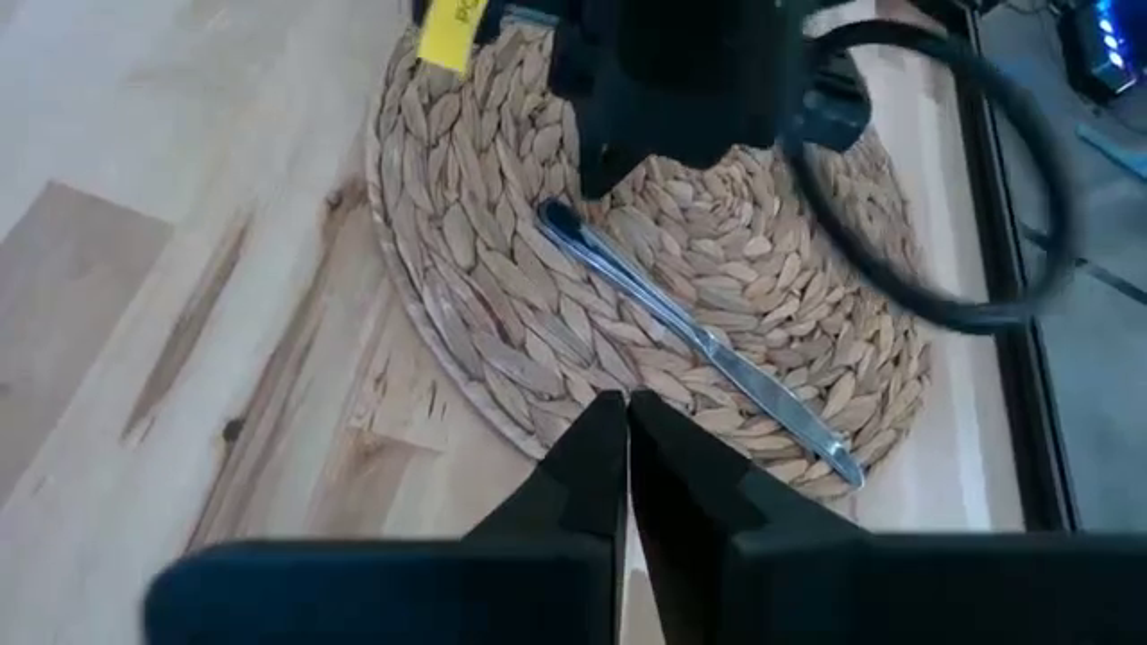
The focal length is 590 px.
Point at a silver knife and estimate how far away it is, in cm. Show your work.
Location: (690, 341)
Edge pixels: (539, 208), (863, 469)
Apparent size = sqrt((863 - 539)**2 + (469 - 208)**2) = 416 px
Physical size ~ 21.8 cm
Depth = focal length * physical size / apparent size = 590 * 21.8 / 416 = 30.9 cm
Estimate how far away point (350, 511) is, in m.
0.208
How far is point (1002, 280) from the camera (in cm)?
41.4
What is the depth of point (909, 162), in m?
0.424
